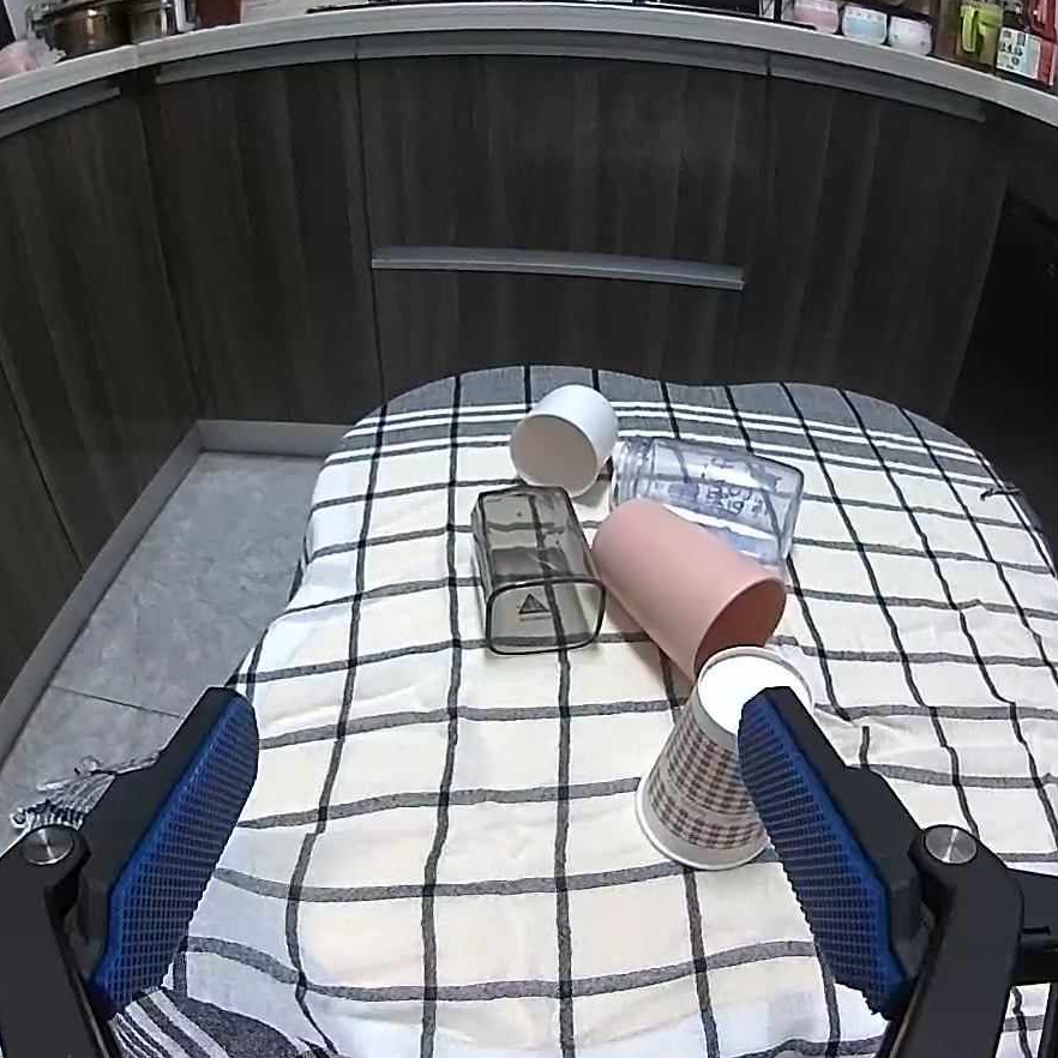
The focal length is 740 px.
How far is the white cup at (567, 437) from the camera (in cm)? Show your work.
Actual span ≈ 7.0 cm
Edges: (518, 422), (612, 451)
Apparent span = sqrt((612 - 518)^2 + (451 - 422)^2) = 98 px
Depth = focal length * actual span / apparent span = 740 * 7.0 / 98 = 52.9 cm
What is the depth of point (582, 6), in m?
0.839
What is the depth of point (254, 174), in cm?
106.1
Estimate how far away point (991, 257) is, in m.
0.937
